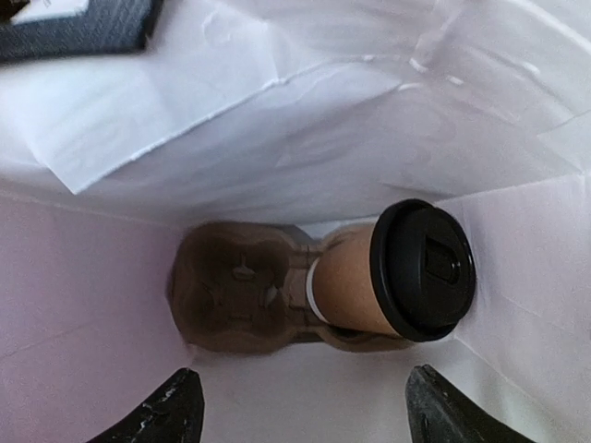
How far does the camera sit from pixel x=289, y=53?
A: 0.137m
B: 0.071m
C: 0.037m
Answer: B
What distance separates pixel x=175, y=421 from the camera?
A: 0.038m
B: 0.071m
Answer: B
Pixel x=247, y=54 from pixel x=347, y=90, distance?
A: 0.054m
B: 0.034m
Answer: B
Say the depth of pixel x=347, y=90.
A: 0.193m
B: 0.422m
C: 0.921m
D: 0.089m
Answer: D
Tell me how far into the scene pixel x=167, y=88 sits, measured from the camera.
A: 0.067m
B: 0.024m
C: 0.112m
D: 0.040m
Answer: A
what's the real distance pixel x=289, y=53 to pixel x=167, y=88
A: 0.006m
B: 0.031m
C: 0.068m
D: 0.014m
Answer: B
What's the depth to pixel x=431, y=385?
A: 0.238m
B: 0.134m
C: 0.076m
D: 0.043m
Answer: C
